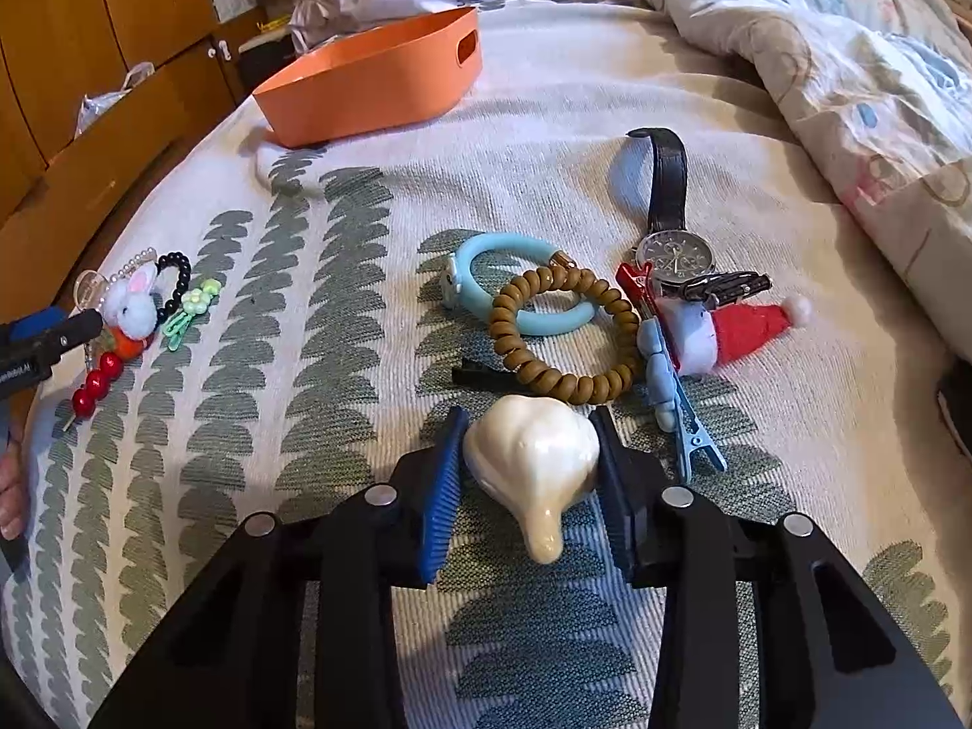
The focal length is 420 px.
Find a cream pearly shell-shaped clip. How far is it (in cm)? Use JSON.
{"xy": [534, 462], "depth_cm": 9.1}
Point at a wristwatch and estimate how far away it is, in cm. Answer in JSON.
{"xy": [673, 258], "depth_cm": 18.0}
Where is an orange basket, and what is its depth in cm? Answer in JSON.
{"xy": [372, 81], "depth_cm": 24.8}
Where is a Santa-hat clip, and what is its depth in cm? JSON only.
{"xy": [736, 322], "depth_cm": 13.5}
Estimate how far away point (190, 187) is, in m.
0.29
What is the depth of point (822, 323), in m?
0.15
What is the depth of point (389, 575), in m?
0.06
